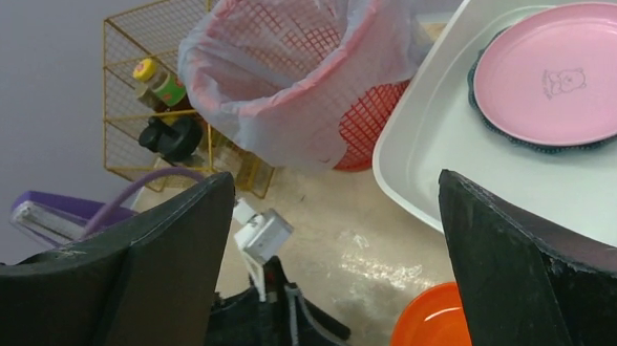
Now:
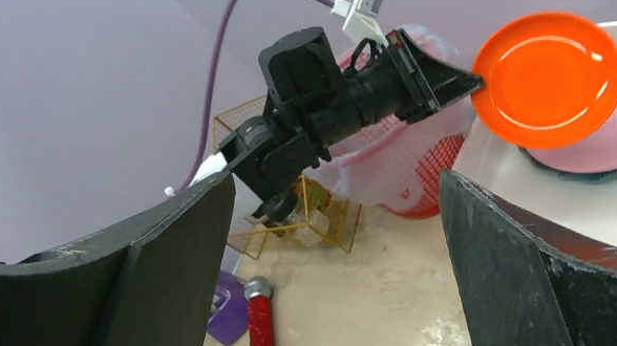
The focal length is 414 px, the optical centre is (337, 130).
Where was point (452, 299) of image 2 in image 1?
[370, 269]
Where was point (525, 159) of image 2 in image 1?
[473, 116]
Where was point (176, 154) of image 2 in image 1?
[57, 63]
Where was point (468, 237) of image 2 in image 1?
on the gripper
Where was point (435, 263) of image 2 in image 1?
[357, 224]
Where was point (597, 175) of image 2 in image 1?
[554, 148]
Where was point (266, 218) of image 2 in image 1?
[161, 155]
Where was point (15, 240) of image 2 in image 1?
out of view
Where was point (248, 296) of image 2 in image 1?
hidden
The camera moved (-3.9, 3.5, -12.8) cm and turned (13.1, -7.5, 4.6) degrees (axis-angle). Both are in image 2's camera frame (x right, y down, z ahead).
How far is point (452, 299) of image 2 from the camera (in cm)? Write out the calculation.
Match in image 1: (370, 269)
Lens distortion: small
Without the rotation = (370, 269) rotated by (-13.1, 7.5, -4.6) degrees = (450, 384)
Parallax in y = 384 − 299 = 85 px
Pixels from centre = 384 − 130 = 254 px
Depth = (focal length × move down − pixels from centre × move ahead) ÷ parallax = (414 × 3.5 − 254 × (-12.8)) ÷ 85 = (1449 − (-3251.2)) ÷ 85 = 4700.2 ÷ 85 = 55.3 cm
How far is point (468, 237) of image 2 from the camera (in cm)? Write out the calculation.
Match in image 1: it moves with the camera, so can't triangulate
Estimated depth ≈ 11.4 cm
